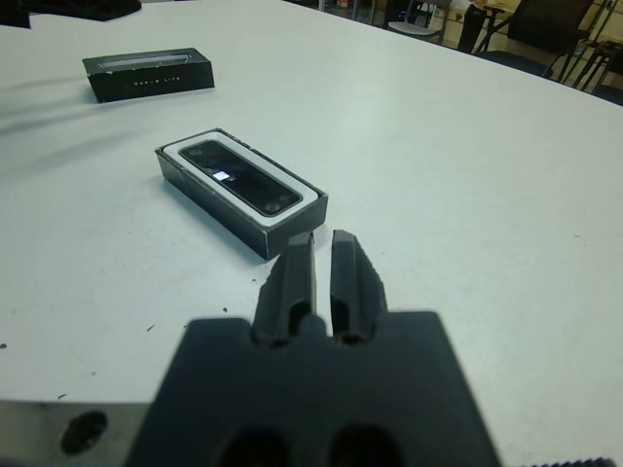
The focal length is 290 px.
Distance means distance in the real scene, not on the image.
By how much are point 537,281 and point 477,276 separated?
36mm

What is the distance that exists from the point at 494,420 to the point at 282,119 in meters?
0.274

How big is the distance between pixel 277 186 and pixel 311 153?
84 millimetres

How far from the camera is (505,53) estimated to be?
2.020 m

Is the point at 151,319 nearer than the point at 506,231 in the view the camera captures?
Yes

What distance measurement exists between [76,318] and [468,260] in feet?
0.662

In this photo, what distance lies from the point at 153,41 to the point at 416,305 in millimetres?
511

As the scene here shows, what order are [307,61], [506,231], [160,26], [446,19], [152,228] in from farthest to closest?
[446,19] → [160,26] → [307,61] → [506,231] → [152,228]

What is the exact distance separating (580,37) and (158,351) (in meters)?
2.833

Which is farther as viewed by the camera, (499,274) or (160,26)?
(160,26)

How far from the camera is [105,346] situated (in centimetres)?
11.7

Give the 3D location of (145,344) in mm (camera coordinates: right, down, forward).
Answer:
(-73, 39, 119)

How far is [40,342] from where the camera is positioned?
0.378 feet

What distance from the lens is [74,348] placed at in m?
0.115

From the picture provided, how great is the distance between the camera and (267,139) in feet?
0.812

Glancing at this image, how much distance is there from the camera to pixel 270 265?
15.4 centimetres

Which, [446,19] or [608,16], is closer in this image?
[608,16]

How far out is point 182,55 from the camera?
0.296m

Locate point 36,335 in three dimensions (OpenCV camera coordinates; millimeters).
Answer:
(-119, 36, 117)

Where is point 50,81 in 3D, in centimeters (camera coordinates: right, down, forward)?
(-28.6, -17.8, 29.3)

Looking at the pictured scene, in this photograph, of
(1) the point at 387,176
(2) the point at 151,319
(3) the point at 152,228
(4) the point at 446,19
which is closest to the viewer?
(2) the point at 151,319

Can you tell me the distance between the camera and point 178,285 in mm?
140

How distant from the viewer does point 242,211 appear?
151 millimetres
